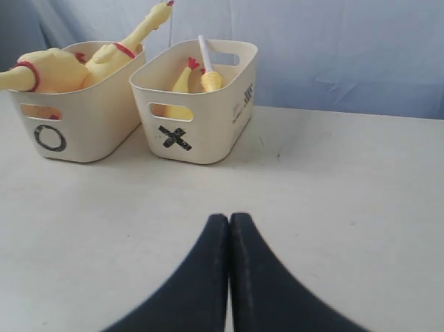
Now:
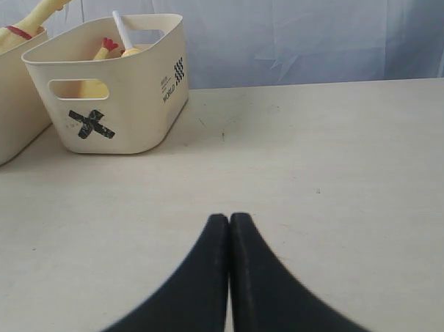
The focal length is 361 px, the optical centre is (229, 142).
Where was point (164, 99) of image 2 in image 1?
[233, 121]
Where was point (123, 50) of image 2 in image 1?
[203, 69]
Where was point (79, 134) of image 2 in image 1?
[164, 144]
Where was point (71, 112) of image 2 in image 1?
[161, 127]
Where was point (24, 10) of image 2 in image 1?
[122, 18]
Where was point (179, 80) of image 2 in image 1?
[247, 102]
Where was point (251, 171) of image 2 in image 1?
[298, 195]
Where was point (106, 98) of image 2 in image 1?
[190, 121]
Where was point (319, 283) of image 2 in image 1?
[340, 301]
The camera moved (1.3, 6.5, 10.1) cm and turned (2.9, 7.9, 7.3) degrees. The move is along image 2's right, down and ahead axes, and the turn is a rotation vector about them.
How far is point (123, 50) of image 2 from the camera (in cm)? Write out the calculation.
Match in image 1: (203, 69)
Lens distortion: small
Without the rotation = (203, 69) rotated by (-2.9, -7.9, -7.3) degrees = (145, 94)
Parallax in y = 94 − 50 = 44 px
Pixels from centre = 94 − 142 = -48 px
Depth = (focal length × move down − pixels from centre × move ahead) / parallax = (361 × 6.5 − (-48) × 10.1) / 44 = (2346.5 − (-484.8)) / 44 = 2831.3 / 44 = 64.3 cm
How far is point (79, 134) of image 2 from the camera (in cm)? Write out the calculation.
Match in image 1: (164, 144)
Lens distortion: small
Without the rotation = (164, 144) rotated by (-2.9, -7.9, -7.3) degrees = (113, 174)
Parallax in y = 174 − 134 = 40 px
Pixels from centre = 174 − 142 = 32 px
Depth = (focal length × move down − pixels from centre × move ahead) / parallax = (361 × 6.5 − 32 × 10.1) / 40 = (2346.5 − 323.2) / 40 = 2023.3 / 40 = 50.6 cm
